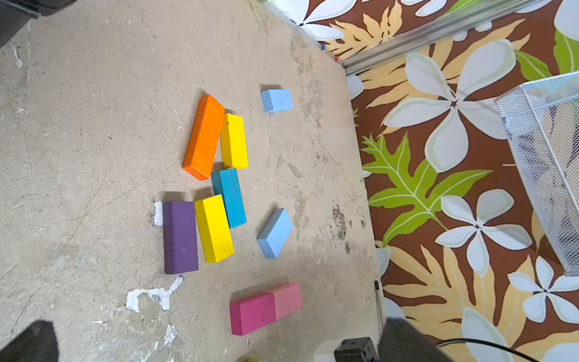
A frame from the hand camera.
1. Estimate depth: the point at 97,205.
9.8 inches
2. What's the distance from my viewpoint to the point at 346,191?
26.9 inches
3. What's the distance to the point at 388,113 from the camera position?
33.2 inches
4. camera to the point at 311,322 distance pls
19.5 inches
